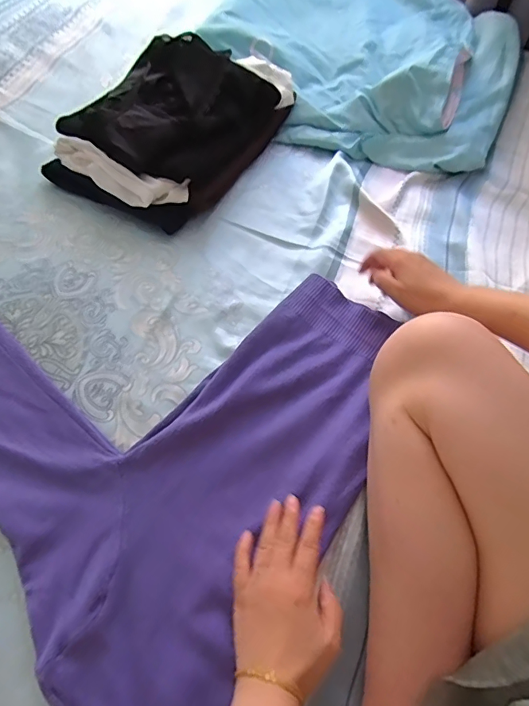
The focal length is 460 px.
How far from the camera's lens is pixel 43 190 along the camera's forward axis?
27.00 inches

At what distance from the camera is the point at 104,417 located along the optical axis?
0.517 metres

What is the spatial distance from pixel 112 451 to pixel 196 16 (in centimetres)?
91.6

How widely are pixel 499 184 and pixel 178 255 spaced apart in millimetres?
517

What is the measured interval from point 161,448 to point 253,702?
23.3 centimetres

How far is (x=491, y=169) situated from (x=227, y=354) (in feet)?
1.776

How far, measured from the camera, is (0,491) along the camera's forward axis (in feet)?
1.522

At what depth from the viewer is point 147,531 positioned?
1.463 feet

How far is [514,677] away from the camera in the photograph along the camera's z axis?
34.6cm

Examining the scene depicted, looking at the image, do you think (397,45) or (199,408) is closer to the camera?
(199,408)

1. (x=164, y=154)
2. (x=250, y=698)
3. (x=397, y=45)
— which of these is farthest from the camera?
(x=397, y=45)

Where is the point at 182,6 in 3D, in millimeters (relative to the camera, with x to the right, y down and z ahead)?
(-173, -728, 963)

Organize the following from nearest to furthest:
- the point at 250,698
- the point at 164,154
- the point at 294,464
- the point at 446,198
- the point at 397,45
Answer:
the point at 250,698
the point at 294,464
the point at 164,154
the point at 446,198
the point at 397,45

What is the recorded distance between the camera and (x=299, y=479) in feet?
1.577

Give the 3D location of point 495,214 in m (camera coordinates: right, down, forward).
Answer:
(0.352, -0.211, 0.698)

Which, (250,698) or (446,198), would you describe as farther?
(446,198)

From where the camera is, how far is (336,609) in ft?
1.269

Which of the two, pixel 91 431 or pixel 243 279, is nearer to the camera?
pixel 91 431

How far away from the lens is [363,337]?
22.35 inches

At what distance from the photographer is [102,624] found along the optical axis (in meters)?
0.405

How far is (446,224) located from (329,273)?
0.199 m

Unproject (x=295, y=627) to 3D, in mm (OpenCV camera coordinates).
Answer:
(25, 220, 368)

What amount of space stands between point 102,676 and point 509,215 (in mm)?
769
